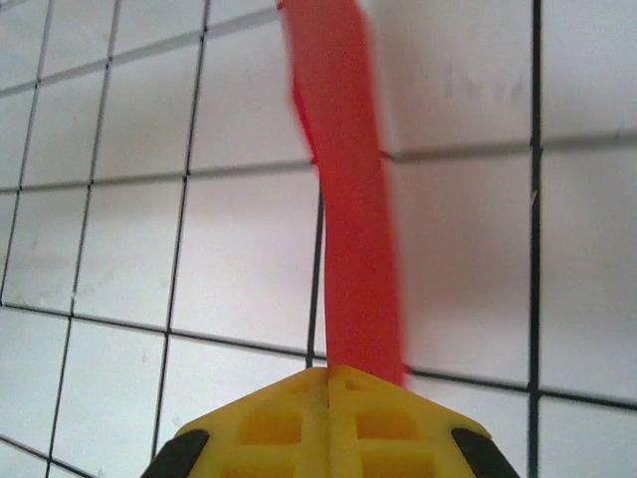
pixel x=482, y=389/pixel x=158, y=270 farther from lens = Pixel x=158, y=270.
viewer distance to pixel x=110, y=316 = 26.9 cm.
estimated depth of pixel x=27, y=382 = 30.0 cm.
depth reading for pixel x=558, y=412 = 14.9 cm.
